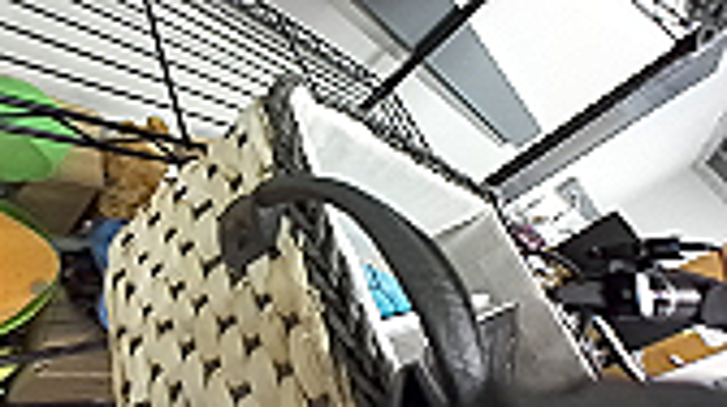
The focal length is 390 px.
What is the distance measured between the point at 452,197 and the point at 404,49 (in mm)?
524

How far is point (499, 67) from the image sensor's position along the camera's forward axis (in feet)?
3.29

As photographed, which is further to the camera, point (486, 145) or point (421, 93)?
point (486, 145)

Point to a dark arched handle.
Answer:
[413, 248]

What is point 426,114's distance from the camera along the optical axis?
116.4 centimetres

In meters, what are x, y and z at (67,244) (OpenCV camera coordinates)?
(-0.566, 0.059, 0.748)

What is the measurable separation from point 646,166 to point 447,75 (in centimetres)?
325.0

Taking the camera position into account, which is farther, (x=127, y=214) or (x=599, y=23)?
(x=599, y=23)

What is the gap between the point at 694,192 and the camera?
3815 mm

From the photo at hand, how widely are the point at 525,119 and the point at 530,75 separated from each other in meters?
0.20

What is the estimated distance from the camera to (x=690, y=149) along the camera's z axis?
11.443ft

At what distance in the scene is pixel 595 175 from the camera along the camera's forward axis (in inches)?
110.65

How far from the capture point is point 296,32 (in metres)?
0.72

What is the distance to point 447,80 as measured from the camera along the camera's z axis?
0.94m

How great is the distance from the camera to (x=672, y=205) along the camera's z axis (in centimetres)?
384.9

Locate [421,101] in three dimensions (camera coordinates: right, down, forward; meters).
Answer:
(0.180, -0.319, 1.097)

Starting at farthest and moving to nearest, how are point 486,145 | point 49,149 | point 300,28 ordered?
point 486,145
point 300,28
point 49,149

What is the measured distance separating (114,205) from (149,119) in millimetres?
150
